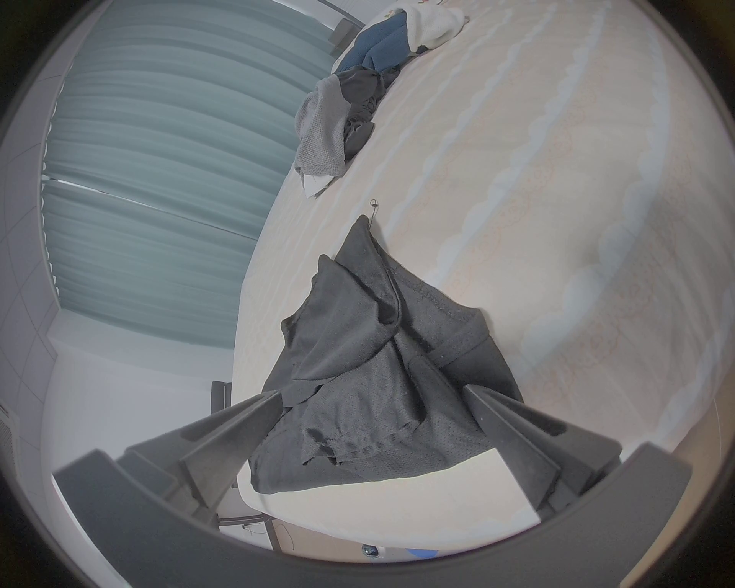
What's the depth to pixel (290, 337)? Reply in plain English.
Maybe 25.5 centimeters.
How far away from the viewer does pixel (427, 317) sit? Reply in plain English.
Roughly 12.9 centimeters from the viewpoint.
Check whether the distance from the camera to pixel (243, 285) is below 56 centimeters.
No.
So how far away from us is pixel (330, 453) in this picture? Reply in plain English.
Depth: 13.8 centimeters.
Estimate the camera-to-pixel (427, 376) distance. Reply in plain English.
Around 10.7 centimeters.
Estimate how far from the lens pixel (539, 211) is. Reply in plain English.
Depth: 8.3 centimeters.
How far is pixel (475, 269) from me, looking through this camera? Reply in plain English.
11.0 centimeters, roughly.
